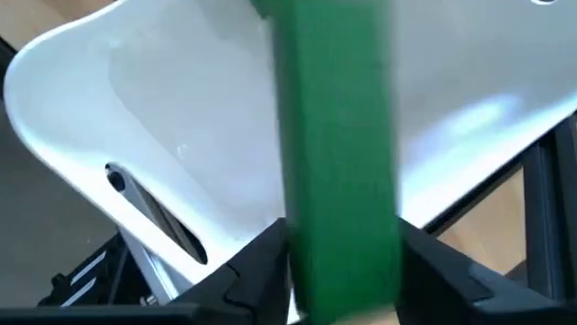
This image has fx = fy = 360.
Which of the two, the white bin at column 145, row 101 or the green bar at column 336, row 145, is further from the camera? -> the white bin
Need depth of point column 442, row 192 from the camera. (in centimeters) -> ~16.9 centimeters
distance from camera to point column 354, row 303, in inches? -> ~3.1 inches
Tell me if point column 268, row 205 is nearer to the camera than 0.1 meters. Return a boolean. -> false
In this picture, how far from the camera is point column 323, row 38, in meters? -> ~0.074 meters
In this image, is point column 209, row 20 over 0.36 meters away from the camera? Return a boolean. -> false
